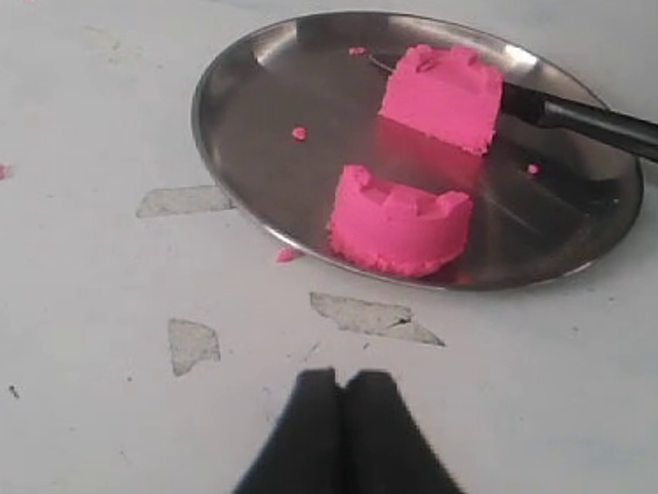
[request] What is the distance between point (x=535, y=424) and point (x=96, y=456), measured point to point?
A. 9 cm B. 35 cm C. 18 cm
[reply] C
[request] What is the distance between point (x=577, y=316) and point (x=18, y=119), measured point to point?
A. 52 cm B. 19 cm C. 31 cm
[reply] C
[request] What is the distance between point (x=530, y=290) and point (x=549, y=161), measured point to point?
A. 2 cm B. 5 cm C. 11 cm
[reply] C
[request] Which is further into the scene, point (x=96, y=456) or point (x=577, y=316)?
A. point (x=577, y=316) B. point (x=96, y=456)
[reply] A
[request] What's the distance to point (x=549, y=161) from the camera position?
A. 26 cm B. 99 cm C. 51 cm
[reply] C
